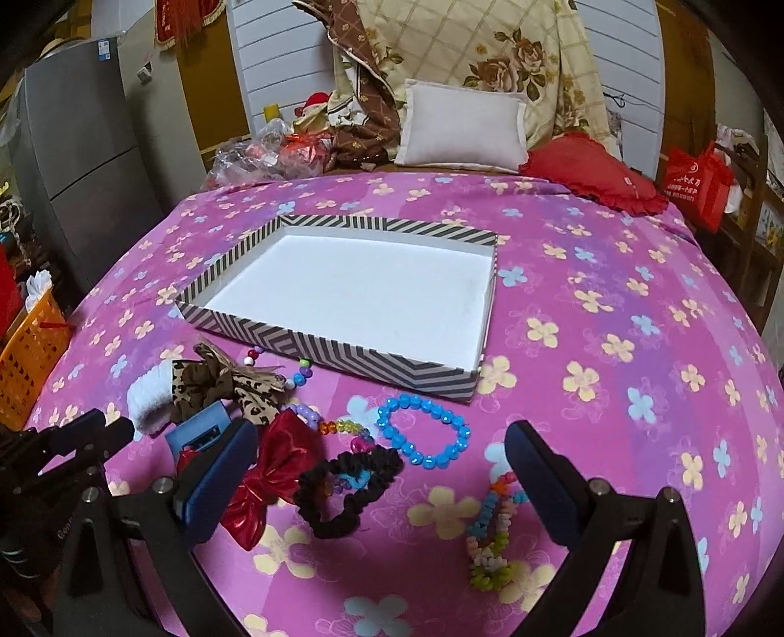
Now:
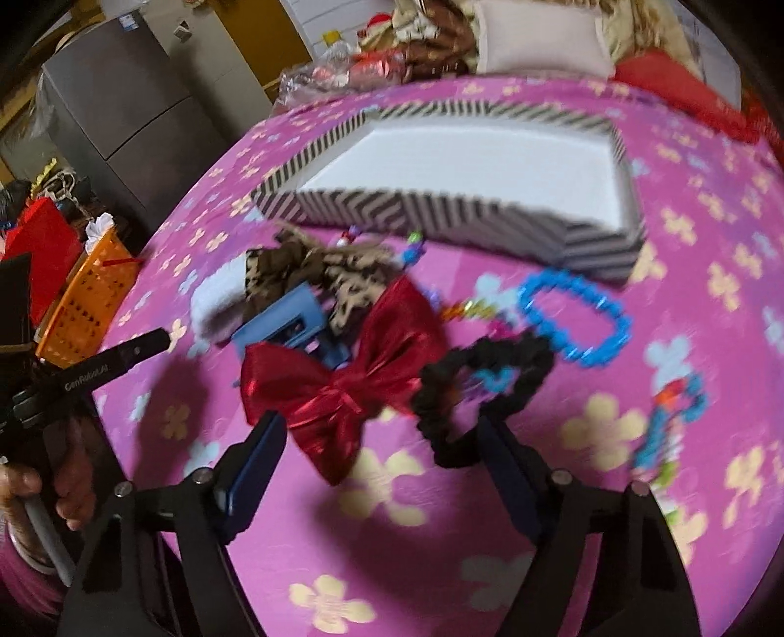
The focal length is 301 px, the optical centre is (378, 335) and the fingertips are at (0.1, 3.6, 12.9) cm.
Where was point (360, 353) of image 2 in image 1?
[259, 460]
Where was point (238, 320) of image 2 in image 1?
[167, 418]
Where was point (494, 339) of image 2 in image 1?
[354, 452]
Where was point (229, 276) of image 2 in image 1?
[158, 380]
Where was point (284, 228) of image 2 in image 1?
[203, 340]
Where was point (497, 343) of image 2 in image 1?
[355, 455]
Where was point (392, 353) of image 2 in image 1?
[280, 462]
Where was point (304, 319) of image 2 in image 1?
[219, 429]
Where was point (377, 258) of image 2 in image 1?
[272, 386]
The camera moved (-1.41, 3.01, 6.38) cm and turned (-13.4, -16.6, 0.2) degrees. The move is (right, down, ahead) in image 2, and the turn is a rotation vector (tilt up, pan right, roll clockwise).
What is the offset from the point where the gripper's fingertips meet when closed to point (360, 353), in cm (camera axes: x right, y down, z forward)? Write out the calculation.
Match in image 1: (259, 460)
Lens distortion: too large to triangulate
Depth ~ 14.2 cm
Right of the camera = (x - centre x) * depth / focal length = (360 - 378) * 14.2 / 301 = -0.8 cm
Down from the camera = (y - centre y) * depth / focal length = (353 - 335) * 14.2 / 301 = 0.8 cm
Offset = (right, down, depth) - fingertips = (-0.8, 0.8, 14.2) - (0.1, 3.6, 12.9) = (-0.9, -2.8, 1.3) cm
Between the fingers? no
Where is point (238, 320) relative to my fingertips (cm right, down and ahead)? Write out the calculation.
Match in image 1: (167, 418)
Lens distortion: too large to triangulate
Depth ~ 22.3 cm
Right of the camera ~ -11.2 cm
Down from the camera ~ -1.2 cm
Offset = (right, down, depth) - fingertips = (-11.2, -1.2, 22.3) - (0.1, 3.6, 12.9) = (-11.3, -4.8, 9.4) cm
Between the fingers? no
